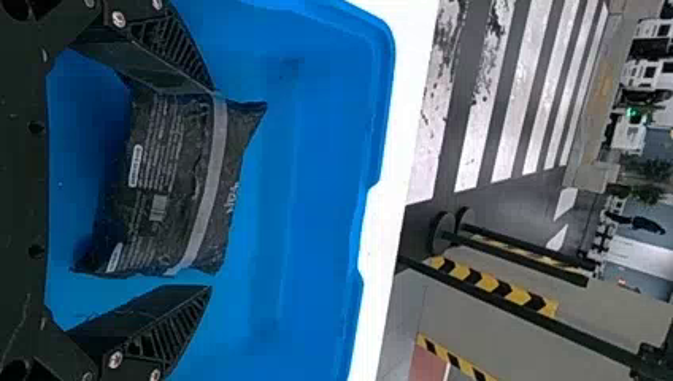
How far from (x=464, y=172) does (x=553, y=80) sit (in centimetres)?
208.5

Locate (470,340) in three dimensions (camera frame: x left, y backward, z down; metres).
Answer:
(-0.909, -2.321, 1.031)

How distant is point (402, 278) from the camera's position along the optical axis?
2215 millimetres

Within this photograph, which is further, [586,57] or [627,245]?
[627,245]

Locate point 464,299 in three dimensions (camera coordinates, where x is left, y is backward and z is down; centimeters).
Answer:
(-86.7, -233.1, 75.1)

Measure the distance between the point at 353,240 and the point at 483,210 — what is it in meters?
3.08

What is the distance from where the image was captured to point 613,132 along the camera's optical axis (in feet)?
24.33

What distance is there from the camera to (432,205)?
2275mm

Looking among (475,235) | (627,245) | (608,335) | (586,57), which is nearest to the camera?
(608,335)

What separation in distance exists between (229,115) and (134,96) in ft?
0.17

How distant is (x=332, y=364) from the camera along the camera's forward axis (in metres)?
0.30

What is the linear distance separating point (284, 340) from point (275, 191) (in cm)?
14.7

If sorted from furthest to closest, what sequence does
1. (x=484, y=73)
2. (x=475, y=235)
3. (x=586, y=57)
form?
(x=586, y=57) > (x=475, y=235) > (x=484, y=73)

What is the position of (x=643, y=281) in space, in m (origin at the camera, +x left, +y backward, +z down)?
(-8.370, -9.289, 2.533)

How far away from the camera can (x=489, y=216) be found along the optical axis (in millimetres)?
3239

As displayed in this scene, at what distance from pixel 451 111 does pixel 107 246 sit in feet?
7.18

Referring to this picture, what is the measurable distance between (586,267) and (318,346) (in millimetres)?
2339

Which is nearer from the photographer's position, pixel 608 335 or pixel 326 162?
pixel 326 162

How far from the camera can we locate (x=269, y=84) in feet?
0.90

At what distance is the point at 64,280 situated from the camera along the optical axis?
204 millimetres

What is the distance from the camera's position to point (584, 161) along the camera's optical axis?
5975 mm

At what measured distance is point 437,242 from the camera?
2.41 m

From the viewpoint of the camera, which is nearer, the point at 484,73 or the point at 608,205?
the point at 484,73
